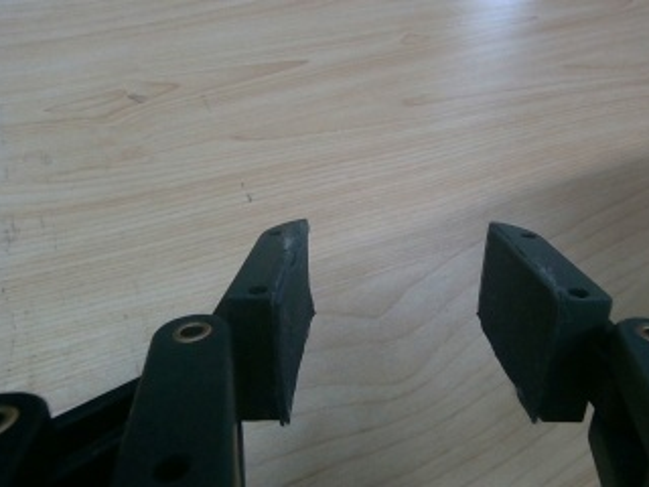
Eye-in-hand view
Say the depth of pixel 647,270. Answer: ~0.173 m.
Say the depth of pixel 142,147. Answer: ~0.211 m.
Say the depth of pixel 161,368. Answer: ~0.065 m.
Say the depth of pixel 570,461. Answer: ~0.131 m.
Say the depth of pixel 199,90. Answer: ~0.237 m.
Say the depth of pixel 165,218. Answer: ~0.186 m.
